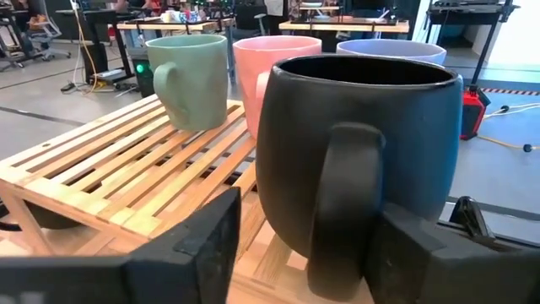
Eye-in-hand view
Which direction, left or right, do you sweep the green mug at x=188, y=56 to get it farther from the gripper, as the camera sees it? Left.
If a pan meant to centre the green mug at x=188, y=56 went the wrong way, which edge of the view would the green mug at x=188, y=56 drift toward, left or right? Left.
